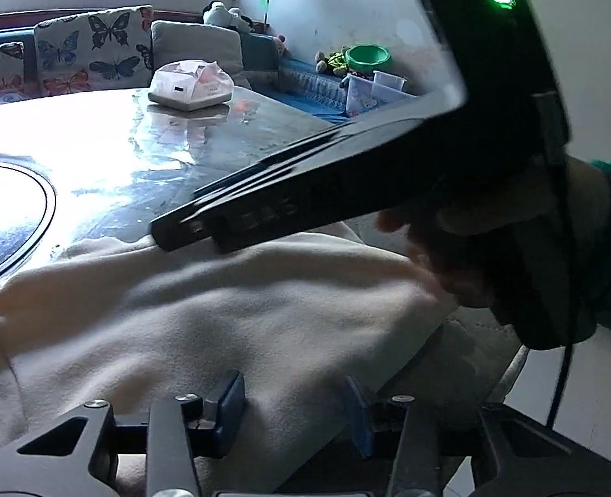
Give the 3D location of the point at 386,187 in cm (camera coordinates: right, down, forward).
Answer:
(2.5, -1.9, 12.4)

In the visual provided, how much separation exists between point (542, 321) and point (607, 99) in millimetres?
2090

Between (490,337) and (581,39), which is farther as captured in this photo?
(581,39)

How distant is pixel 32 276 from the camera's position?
0.15m

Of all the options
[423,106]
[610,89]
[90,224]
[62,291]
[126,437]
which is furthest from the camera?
[610,89]

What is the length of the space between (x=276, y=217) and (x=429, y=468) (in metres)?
0.09

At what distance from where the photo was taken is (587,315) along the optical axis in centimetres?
15.5

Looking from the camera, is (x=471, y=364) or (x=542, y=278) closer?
(x=542, y=278)

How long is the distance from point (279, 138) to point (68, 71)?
60.70 inches

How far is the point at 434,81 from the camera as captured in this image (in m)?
2.11

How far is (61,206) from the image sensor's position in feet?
0.90

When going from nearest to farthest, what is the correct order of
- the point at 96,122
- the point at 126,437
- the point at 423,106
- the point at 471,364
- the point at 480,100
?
the point at 126,437
the point at 480,100
the point at 423,106
the point at 471,364
the point at 96,122

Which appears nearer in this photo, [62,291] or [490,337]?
[62,291]

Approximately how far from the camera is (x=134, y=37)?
1.70 metres

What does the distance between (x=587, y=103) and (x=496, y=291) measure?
6.847 ft

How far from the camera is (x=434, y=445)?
0.07 m

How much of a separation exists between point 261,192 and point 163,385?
80 millimetres

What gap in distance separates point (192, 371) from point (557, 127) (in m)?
0.16

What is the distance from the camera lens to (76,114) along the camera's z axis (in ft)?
1.54

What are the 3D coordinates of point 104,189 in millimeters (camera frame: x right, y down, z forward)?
(-165, -51, 308)

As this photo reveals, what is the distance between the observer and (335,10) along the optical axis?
2.35 meters

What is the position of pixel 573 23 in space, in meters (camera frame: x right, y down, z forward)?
(1.343, -1.160, 1.506)

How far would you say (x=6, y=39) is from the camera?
1.27 m
